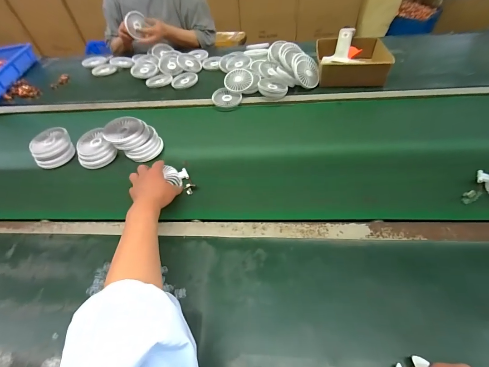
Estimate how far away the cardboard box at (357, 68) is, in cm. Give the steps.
Endpoints: (317, 61), (395, 61)
Physical span ≈ 25.1 cm
Apparent span = 395 - 317 = 78 px
Focal length ≈ 250 px
Depth = focal length * physical span / apparent span = 250 * 25.1 / 78 = 80.4 cm
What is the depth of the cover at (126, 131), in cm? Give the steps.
Endpoints: (104, 137), (143, 122)
Physical span ≈ 10.1 cm
Apparent span = sqrt((143 - 104)^2 + (137 - 122)^2) = 42 px
Depth = focal length * physical span / apparent span = 250 * 10.1 / 42 = 60.1 cm
